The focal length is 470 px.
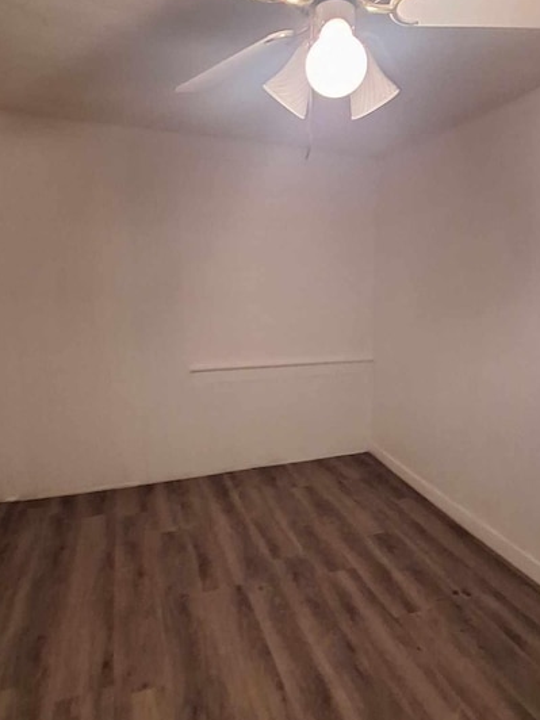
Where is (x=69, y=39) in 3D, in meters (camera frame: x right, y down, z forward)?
(-0.72, -1.15, 1.74)

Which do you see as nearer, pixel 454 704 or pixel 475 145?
pixel 454 704

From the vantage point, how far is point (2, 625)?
1935 mm

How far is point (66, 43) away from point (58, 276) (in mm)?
1343

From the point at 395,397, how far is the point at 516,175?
1.61 metres

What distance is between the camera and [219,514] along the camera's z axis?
276 cm

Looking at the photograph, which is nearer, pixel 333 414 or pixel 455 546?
pixel 455 546

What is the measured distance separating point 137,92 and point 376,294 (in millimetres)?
2002

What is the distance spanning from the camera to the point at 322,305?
3367 mm

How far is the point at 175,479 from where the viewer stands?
323cm

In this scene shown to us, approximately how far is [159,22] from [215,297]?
170 cm

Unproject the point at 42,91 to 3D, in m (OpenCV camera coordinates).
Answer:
(-1.06, -1.26, 2.27)

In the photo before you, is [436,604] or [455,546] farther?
[455,546]

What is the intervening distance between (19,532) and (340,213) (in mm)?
2797

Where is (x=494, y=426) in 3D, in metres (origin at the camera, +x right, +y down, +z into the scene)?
(1.15, 0.34, 2.35)

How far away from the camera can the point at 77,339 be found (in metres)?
2.91

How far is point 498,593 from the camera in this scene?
80.5 inches

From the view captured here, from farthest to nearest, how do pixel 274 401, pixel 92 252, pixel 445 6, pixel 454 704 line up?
pixel 274 401
pixel 92 252
pixel 454 704
pixel 445 6

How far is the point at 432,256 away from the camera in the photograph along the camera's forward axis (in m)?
2.79

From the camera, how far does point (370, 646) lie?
69.6 inches

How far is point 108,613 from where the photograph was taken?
6.51 feet

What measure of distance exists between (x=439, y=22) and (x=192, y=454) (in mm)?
2765

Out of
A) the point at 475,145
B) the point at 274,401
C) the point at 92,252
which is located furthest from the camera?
the point at 274,401
